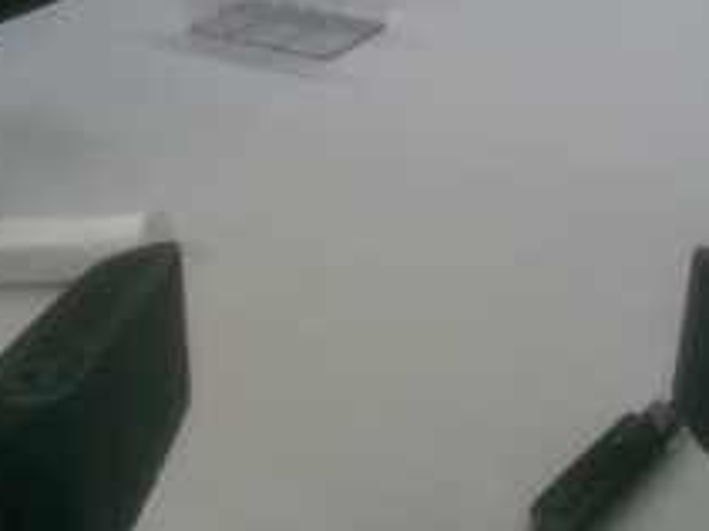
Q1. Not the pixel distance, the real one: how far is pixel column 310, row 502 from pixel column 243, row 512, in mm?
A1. 18 millimetres

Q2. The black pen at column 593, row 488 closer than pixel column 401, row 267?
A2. Yep

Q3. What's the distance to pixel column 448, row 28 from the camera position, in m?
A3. 0.427 metres

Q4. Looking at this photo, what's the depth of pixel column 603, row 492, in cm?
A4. 17.6 centimetres

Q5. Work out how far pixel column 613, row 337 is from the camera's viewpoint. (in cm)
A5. 22.2 centimetres

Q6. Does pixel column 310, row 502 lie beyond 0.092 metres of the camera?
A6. Yep

